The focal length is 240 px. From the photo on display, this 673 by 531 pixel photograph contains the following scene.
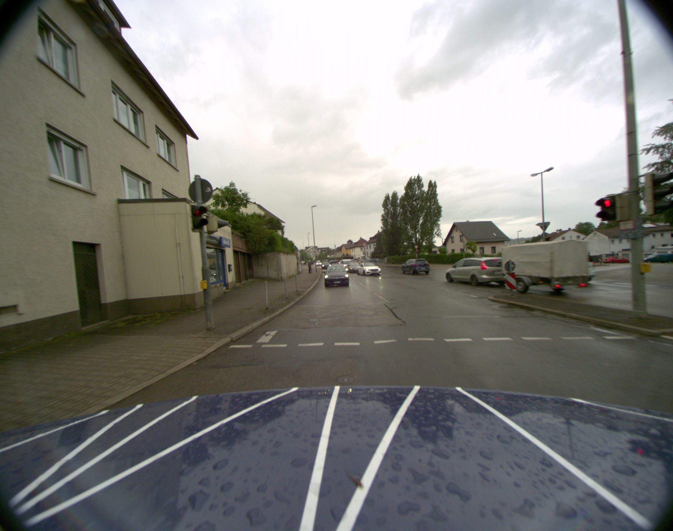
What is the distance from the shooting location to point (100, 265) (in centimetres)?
700

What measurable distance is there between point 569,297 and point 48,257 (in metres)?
16.1

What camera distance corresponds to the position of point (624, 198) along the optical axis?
5.14 meters

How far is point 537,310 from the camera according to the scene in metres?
6.88

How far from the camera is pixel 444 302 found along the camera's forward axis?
357 inches

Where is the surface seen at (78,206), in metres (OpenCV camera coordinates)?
(-7.01, -1.67, 6.38)

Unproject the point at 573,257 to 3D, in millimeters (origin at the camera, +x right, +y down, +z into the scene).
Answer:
(7977, -371, 8011)

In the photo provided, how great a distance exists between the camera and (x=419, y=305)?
877 cm

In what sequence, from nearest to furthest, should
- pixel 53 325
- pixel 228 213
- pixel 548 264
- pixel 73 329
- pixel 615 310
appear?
pixel 53 325 < pixel 73 329 < pixel 615 310 < pixel 548 264 < pixel 228 213

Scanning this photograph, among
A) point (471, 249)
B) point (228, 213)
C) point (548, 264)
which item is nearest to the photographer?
point (548, 264)

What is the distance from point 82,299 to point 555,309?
43.5ft

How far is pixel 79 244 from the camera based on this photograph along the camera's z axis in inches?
249

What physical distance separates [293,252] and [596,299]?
27374 mm

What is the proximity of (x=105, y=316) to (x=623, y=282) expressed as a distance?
16242 millimetres

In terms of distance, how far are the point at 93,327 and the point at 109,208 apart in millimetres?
3655

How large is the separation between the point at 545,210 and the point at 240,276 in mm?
31142

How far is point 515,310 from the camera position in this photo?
7784mm

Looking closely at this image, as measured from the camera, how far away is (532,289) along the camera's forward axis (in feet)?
35.4

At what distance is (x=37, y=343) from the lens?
511 cm

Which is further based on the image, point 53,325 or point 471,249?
point 471,249

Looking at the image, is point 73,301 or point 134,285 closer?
point 73,301

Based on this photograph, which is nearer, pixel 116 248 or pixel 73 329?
pixel 73 329

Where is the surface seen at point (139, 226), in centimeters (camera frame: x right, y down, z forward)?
(-662, -138, 788)
